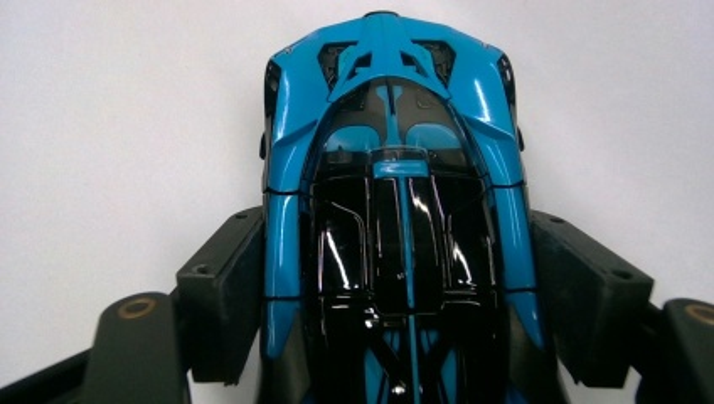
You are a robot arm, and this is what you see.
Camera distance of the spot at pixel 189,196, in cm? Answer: roughly 12.2 centimetres
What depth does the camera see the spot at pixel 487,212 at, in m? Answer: roughly 0.077 metres
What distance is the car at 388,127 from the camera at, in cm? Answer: roughly 7.9 centimetres
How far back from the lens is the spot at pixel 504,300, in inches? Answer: roughly 2.9 inches
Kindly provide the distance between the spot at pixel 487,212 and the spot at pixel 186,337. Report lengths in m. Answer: roughly 0.062 metres
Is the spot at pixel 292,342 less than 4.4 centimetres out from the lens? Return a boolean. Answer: false
